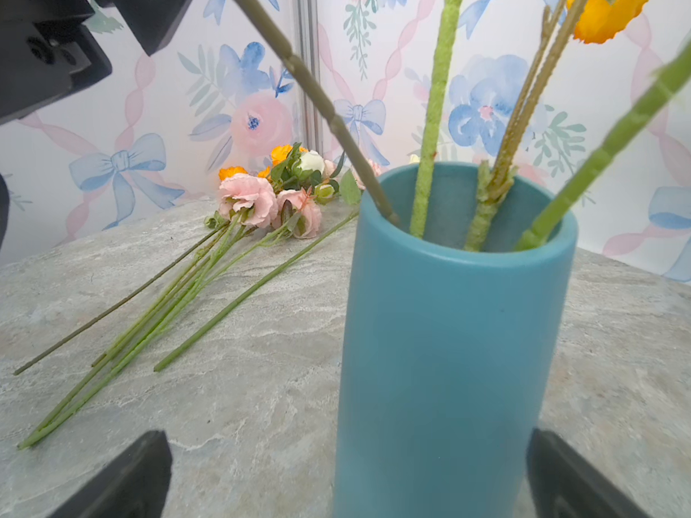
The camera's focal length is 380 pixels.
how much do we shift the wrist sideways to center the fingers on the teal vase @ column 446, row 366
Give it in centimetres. Roughly 3.2 centimetres right.
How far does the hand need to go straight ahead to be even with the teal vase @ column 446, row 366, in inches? 1.1 inches along the approach axis.
